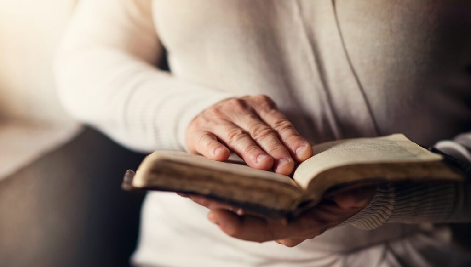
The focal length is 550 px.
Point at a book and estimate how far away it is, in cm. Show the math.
Location: (303, 180)
Opposite edges: (124, 185), (456, 169)
Size in the image = sqrt((456 - 124)^2 + (185 - 169)^2) = 332 px
Real size: about 25.0 cm
Distance = focal length * real size / size in the image = 550 * 25.0 / 332 = 41.4 cm
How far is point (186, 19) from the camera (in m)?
0.62
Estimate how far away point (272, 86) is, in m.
0.63
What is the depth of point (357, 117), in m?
0.61
